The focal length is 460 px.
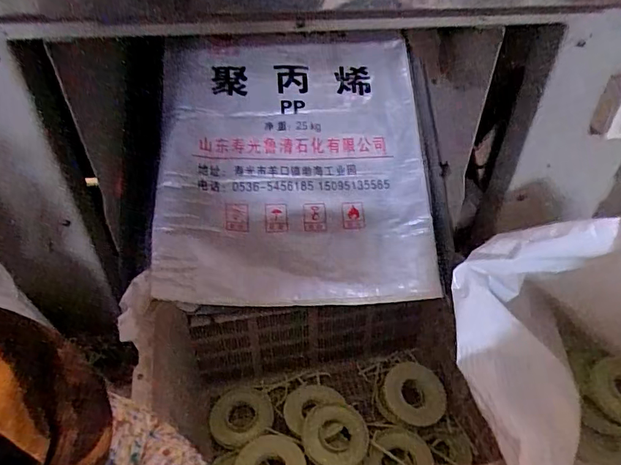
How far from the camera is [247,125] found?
0.96 metres

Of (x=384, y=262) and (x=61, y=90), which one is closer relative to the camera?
(x=61, y=90)

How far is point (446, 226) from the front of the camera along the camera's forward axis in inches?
35.57

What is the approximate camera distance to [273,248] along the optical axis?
91.1cm

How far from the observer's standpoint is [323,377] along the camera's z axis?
1004mm

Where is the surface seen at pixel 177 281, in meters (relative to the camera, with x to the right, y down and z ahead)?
(-0.246, 0.091, 0.859)

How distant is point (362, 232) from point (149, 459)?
643 millimetres

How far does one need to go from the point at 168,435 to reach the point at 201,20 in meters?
0.46

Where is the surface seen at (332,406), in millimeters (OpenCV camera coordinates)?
(43, 345, 917)

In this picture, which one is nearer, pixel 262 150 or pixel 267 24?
pixel 267 24

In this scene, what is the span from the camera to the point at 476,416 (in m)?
0.92

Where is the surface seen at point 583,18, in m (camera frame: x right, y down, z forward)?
(0.353, -0.277, 0.598)

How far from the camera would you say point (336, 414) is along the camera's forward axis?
90.7cm

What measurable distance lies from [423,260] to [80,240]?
24.75 inches

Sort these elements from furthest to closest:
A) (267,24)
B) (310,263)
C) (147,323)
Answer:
(310,263)
(147,323)
(267,24)

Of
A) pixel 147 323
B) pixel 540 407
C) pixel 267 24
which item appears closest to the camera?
pixel 267 24

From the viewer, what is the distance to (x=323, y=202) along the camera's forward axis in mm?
934

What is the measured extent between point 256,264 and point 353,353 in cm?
30.7

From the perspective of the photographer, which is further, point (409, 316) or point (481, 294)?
point (409, 316)

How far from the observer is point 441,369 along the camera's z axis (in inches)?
38.12

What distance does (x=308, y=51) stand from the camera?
39.76 inches

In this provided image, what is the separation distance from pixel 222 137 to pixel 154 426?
677 millimetres

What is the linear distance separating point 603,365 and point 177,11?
38.62 inches
